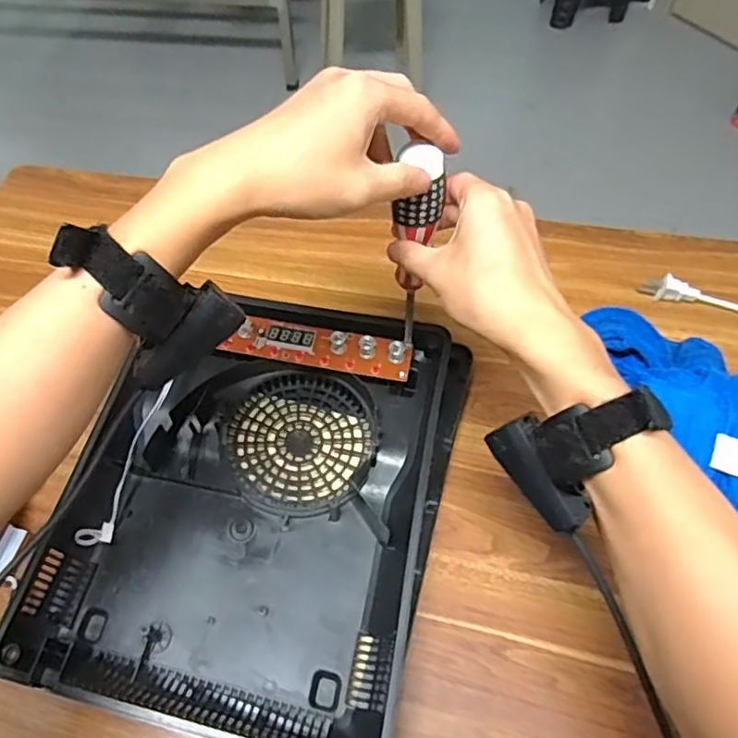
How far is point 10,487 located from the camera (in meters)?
0.295

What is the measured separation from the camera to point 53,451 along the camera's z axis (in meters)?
0.308

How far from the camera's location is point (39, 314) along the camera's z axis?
0.279m

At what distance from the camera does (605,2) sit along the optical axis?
2.227 m

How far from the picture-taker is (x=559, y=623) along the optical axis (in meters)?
0.475

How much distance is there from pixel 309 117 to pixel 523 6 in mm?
2463

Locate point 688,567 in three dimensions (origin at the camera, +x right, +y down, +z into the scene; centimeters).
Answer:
(14.1, 8.9, 29.8)

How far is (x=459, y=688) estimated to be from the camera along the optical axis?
17.55 inches

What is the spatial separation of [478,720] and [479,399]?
0.831 feet

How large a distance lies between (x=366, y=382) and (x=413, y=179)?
0.215 meters

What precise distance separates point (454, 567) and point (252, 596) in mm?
157

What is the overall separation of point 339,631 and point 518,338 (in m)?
0.250

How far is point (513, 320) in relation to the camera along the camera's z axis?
0.353m

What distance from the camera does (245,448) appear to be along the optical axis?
0.521 m

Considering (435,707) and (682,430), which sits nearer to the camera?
(435,707)

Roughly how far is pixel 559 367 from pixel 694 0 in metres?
2.467

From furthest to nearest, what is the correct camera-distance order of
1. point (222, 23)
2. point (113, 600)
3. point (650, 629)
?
1. point (222, 23)
2. point (113, 600)
3. point (650, 629)

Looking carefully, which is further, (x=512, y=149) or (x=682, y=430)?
(x=512, y=149)

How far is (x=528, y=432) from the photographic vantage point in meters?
0.379

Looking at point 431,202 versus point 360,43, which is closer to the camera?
point 431,202

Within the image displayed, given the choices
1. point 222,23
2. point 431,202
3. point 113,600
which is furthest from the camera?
point 222,23

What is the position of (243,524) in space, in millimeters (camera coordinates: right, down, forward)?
(-102, 124, 485)

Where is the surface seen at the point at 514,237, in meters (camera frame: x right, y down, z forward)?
(0.082, -0.077, 0.372)
